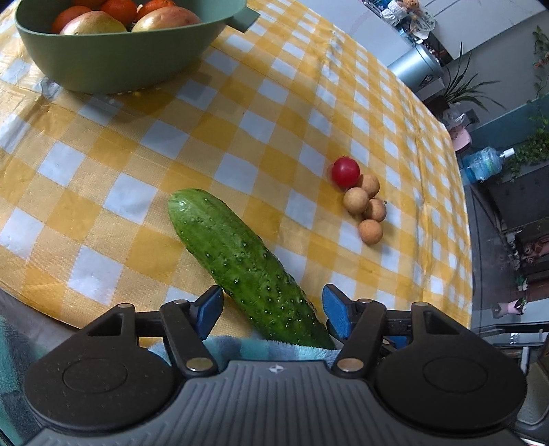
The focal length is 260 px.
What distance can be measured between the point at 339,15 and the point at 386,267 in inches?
64.97

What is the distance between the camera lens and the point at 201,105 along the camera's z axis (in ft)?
0.640

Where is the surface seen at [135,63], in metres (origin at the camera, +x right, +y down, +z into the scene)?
(-0.087, -0.103, 0.117)

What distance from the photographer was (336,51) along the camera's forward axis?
0.348 m

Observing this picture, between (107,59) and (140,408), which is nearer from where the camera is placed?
(140,408)

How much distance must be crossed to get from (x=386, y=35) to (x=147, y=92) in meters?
1.715

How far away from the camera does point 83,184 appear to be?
13.5cm

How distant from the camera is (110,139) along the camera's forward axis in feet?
0.492

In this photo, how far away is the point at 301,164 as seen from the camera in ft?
0.764

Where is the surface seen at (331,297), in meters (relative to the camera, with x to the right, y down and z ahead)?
(0.029, 0.036, 0.129)

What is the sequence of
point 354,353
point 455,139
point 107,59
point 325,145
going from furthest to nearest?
point 455,139 > point 325,145 > point 107,59 > point 354,353

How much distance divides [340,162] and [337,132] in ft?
0.199

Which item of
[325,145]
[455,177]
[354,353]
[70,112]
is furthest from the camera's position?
[455,177]

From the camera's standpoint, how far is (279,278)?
14.9 cm

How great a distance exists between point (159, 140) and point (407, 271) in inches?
11.47

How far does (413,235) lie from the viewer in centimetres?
29.9

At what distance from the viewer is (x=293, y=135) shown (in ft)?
0.781

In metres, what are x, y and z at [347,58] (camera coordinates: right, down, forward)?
(0.124, -0.296, 0.361)

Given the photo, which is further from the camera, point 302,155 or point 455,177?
point 455,177

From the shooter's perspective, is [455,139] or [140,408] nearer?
[140,408]

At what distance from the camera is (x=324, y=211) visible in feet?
0.764

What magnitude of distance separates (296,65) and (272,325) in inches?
11.75

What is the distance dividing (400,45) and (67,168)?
6.057 feet
